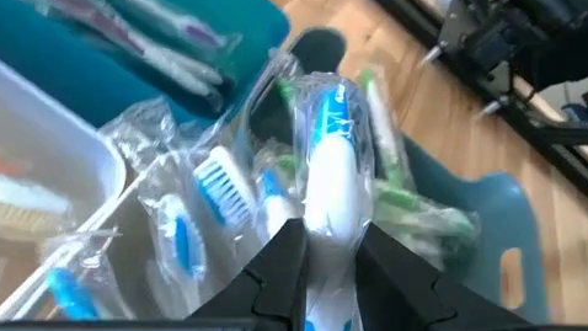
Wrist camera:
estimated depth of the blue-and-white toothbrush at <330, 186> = 95 millimeters
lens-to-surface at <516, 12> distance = 468 millimeters
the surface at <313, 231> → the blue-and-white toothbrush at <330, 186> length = 12 millimeters
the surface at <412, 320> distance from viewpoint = 62 millimeters
